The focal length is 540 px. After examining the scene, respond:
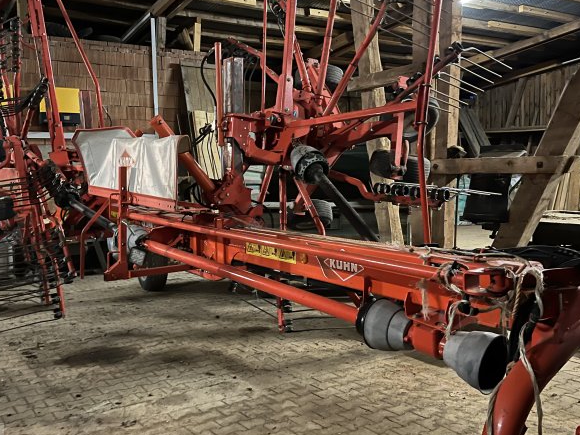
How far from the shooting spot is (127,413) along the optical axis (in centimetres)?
278

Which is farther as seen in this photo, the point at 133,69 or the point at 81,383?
the point at 133,69

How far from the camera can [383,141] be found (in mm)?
4264

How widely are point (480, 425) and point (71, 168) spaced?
12.7 feet

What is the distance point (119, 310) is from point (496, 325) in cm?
395

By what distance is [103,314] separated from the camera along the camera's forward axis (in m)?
4.73

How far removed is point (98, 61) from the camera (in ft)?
24.6

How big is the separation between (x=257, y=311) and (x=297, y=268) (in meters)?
2.46

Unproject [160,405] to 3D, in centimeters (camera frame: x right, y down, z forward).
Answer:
(-68, 99, 287)

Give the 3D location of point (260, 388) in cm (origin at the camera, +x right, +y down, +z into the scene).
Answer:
(-17, 96, 309)

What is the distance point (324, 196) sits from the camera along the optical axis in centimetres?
662

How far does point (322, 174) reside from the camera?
3.26 meters

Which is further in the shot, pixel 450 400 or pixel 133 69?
pixel 133 69

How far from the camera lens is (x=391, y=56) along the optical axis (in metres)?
11.8

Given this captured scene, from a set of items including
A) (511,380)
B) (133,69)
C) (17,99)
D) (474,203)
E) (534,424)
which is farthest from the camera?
(133,69)

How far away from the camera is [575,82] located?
3.33m

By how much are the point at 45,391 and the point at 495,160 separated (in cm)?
301

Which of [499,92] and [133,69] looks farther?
[499,92]

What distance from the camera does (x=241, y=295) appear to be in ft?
17.8

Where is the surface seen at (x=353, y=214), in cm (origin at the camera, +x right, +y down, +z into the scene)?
(40, -2, 345)

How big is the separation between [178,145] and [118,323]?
1.95 metres

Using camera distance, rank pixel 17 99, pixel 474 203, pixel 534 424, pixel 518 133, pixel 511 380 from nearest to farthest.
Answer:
pixel 511 380 → pixel 534 424 → pixel 474 203 → pixel 17 99 → pixel 518 133

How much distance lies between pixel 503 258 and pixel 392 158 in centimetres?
199
